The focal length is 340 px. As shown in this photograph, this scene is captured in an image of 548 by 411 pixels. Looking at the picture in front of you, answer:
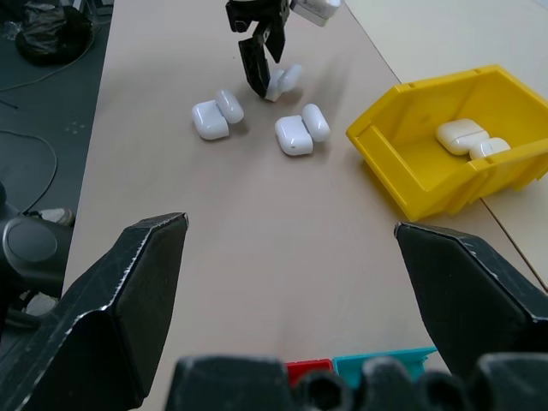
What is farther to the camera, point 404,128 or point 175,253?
point 404,128

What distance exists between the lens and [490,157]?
0.245 metres

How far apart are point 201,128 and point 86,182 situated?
0.383ft

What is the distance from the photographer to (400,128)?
1.080 feet

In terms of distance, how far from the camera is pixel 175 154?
0.326m

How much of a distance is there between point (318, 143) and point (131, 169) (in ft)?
0.598

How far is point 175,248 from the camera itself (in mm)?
89

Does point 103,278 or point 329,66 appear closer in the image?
point 103,278

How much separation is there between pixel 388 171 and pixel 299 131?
0.094 metres

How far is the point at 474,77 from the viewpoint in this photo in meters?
0.321

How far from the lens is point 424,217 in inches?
11.25

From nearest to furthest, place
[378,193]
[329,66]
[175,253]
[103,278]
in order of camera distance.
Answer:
[103,278] → [175,253] → [378,193] → [329,66]

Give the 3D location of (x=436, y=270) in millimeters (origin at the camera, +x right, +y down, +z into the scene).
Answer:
(40, 16, 80)

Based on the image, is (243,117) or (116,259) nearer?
(116,259)

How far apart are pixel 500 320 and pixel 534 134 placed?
33.2 cm

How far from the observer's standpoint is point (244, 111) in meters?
0.371

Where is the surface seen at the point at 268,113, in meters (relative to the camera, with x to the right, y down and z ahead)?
(-0.002, -0.100, 0.371)

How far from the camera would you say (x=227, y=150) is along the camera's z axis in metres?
0.334

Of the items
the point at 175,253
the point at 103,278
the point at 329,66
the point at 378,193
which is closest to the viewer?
the point at 103,278

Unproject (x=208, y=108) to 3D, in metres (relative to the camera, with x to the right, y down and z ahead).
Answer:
(-0.063, -0.098, 0.345)

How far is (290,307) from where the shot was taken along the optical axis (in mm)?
239

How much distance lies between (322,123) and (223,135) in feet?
0.323

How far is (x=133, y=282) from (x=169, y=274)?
0.021m
